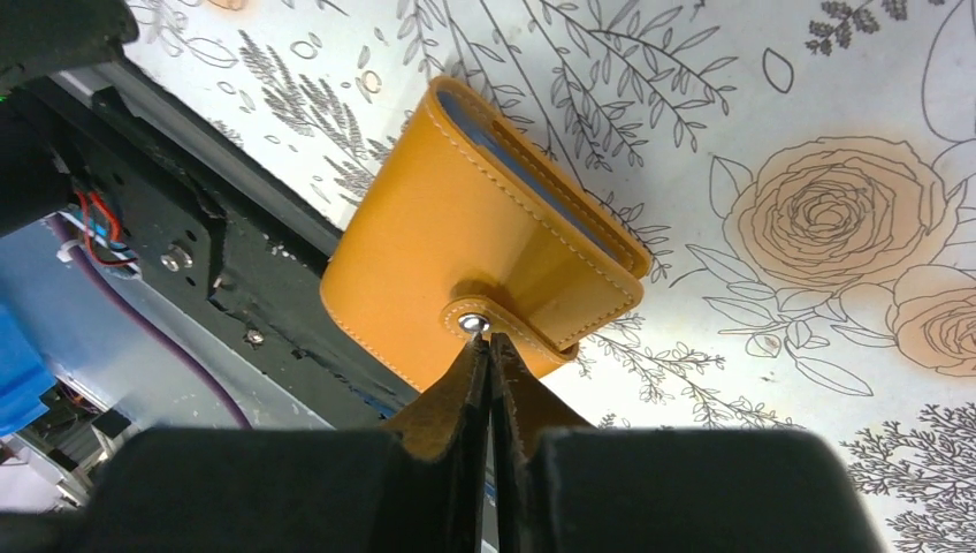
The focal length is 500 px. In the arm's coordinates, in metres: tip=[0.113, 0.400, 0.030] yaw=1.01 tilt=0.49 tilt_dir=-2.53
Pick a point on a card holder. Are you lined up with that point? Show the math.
Card holder: pixel (479, 236)
Where the gripper would land: (522, 295)
Offset right in the picture ≈ -0.006 m
Offset up in the picture ≈ 0.033 m
Picture right, in the arm's axes = (cos(yaw), sin(yaw)) = (cos(1.01), sin(1.01)) = (0.532, 0.847)
Picture up, in the arm's axes = (-sin(yaw), cos(yaw)) = (-0.847, 0.532)
Move = offset right × picture right + offset up × picture up = -0.006 × (0.532, 0.847) + 0.033 × (-0.847, 0.532) = (-0.031, 0.012) m
Target = tip + move = (0.113, 0.400) + (-0.031, 0.012) = (0.082, 0.412) m
Length of the move = √((-0.031)² + 0.012²) = 0.033 m
Lined up (within 0.02 m)? 0.033 ≥ 0.02, so no
